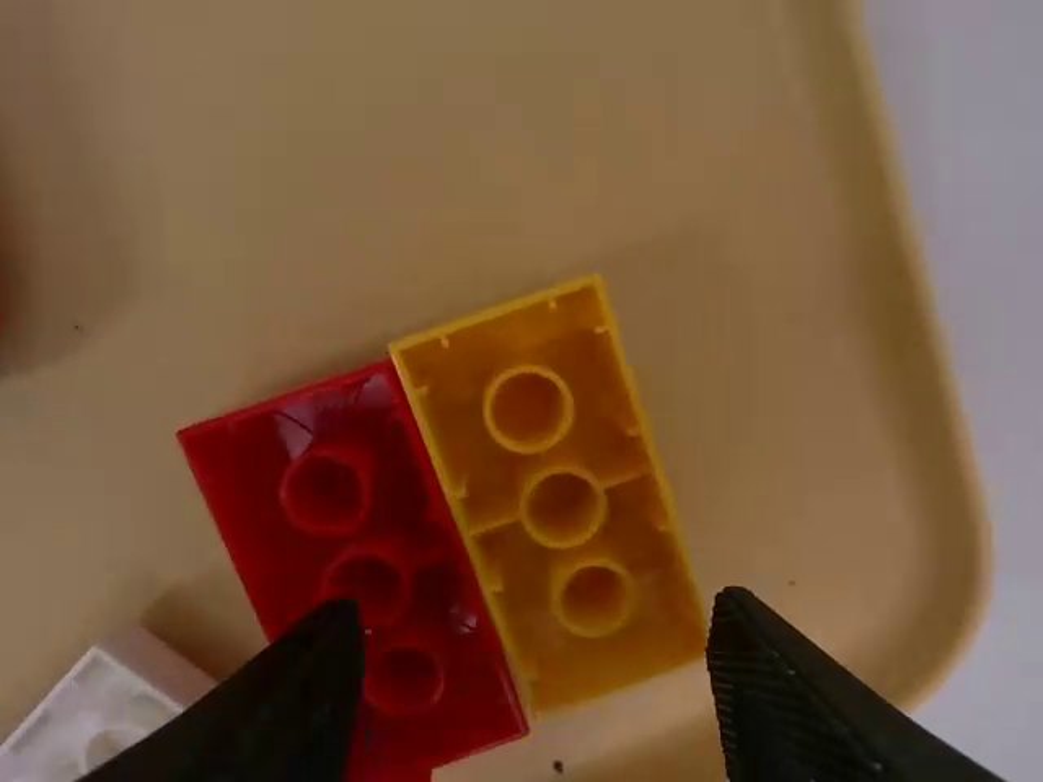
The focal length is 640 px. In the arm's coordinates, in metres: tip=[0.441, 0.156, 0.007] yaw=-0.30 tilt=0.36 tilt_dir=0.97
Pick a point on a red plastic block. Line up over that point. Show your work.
Red plastic block: at (364, 522)
Where the gripper would land: (535, 613)
Gap right in the image ≈ -0.027 m
Gap up in the image ≈ 0.016 m
Image right, in the arm's axes = (cos(yaw), sin(yaw)) = (cos(-0.30), sin(-0.30)) = (0.955, -0.296)
Image up, in the arm's axes = (-sin(yaw), cos(yaw)) = (0.296, 0.955)
Move = gap right · image right + gap up · image up = -0.027 · (0.955, -0.296) + 0.016 · (0.296, 0.955) = (-0.021, 0.023) m
Goal = tip + move = (0.441, 0.156) + (-0.021, 0.023) = (0.420, 0.179) m
Length of the move = √((-0.021)² + 0.023²) = 0.031 m
Lined up before moving (within 0.02 m)? 0.031 ≥ 0.02, so no
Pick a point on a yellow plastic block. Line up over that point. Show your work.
Yellow plastic block: at (610, 655)
Where the gripper would land: (535, 613)
Gap right in the image ≈ 0.012 m
Gap up in the image ≈ -0.009 m
Image right, in the arm's axes = (cos(yaw), sin(yaw)) = (cos(-0.30), sin(-0.30)) = (0.955, -0.296)
Image up, in the arm's axes = (-sin(yaw), cos(yaw)) = (0.296, 0.955)
Move = gap right · image right + gap up · image up = 0.012 · (0.955, -0.296) + (-0.009) · (0.296, 0.955) = (0.009, -0.012) m
Goal = tip + move = (0.441, 0.156) + (0.009, -0.012) = (0.450, 0.144) m
Length of the move = √(0.009² + (-0.012)²) = 0.015 m
Lined up before moving (within 0.02 m)? 0.015 < 0.02, so yes
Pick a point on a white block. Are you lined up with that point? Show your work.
White block: at (96, 711)
Where the gripper would land: (535, 613)
Gap right in the image ≈ -0.075 m
Gap up in the image ≈ -0.020 m
Image right, in the arm's axes = (cos(yaw), sin(yaw)) = (cos(-0.30), sin(-0.30)) = (0.955, -0.296)
Image up, in the arm's axes = (-sin(yaw), cos(yaw)) = (0.296, 0.955)
Move = gap right · image right + gap up · image up = -0.075 · (0.955, -0.296) + (-0.020) · (0.296, 0.955) = (-0.078, 0.003) m
Goal = tip + move = (0.441, 0.156) + (-0.078, 0.003) = (0.363, 0.159) m
Length of the move = √((-0.078)² + 0.003²) = 0.078 m
Lined up (within 0.02 m)? 0.078 ≥ 0.02, so no
